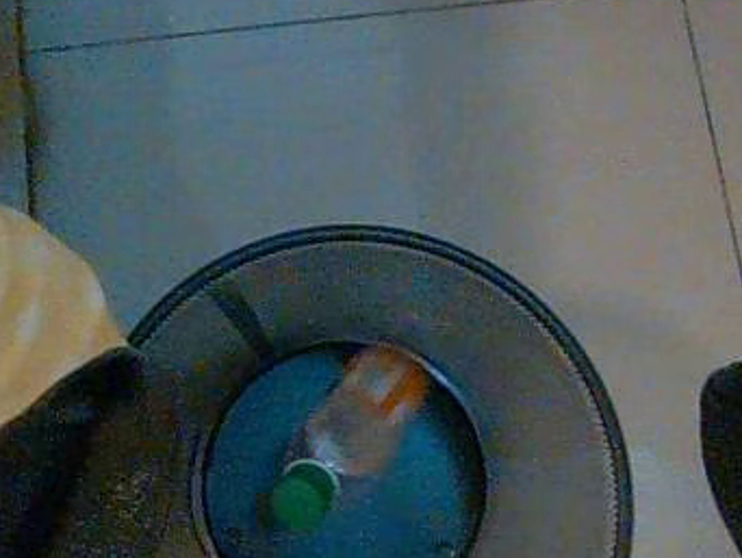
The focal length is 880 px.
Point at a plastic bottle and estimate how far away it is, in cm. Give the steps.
Pixel: (350, 437)
Edges: (283, 529), (411, 356)
Size in pixels = √((411 − 283)² + (529 − 356)²) = 215 px
True size ≈ 15.0 cm
Depth = focal length × true size ÷ size in pixels = 880 × 15.0 ÷ 215 = 61.4 cm
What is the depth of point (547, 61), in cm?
71.9
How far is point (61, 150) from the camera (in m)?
0.694
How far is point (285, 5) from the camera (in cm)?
72.2
